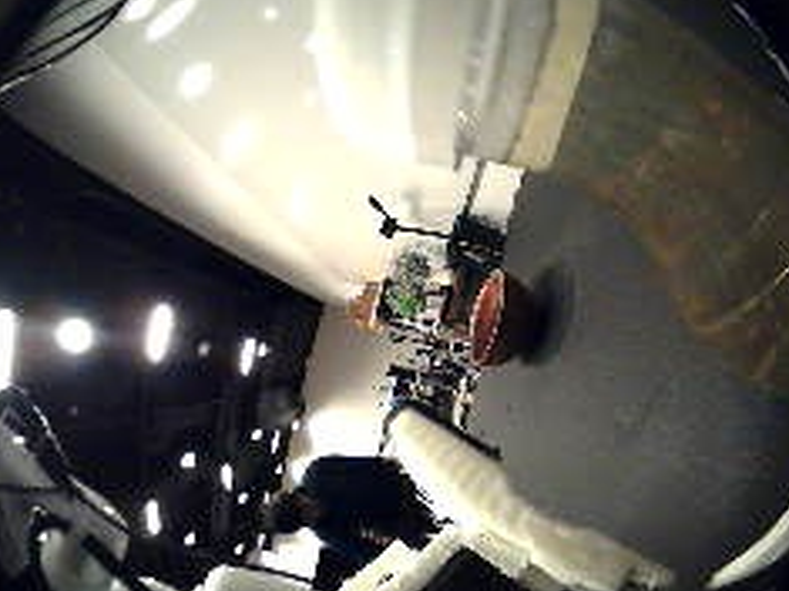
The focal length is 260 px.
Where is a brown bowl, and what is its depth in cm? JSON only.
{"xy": [505, 313], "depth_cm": 39.4}
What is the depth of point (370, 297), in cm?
280.1
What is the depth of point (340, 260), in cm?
241.0
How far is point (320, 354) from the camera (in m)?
6.514
